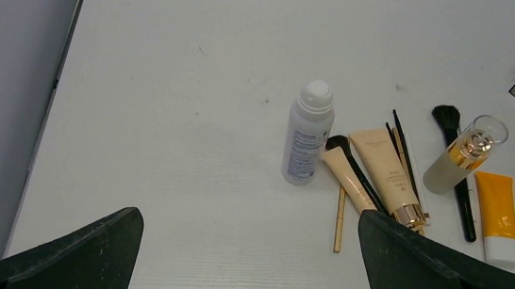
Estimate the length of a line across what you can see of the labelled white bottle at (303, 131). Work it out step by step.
Real size ~ 3.9 cm
Edges: (288, 129), (328, 135)
Size in pixels = sqrt((328 - 288)**2 + (135 - 129)**2) = 40 px
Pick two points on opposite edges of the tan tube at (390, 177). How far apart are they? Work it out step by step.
Real size ~ 3.6 cm
Edges: (376, 185), (403, 171)
Size in pixels = sqrt((403 - 376)**2 + (185 - 171)**2) = 30 px
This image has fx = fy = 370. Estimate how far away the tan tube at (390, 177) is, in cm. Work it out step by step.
Distance = focal length * real size / size in pixels = 370 * 3.6 / 30 = 44.4 cm
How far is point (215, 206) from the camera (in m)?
0.429
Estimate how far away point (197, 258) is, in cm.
40.1
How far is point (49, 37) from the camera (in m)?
0.554
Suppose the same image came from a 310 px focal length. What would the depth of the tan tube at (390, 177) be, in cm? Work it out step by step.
Distance = focal length * real size / size in pixels = 310 * 3.6 / 30 = 37.2 cm
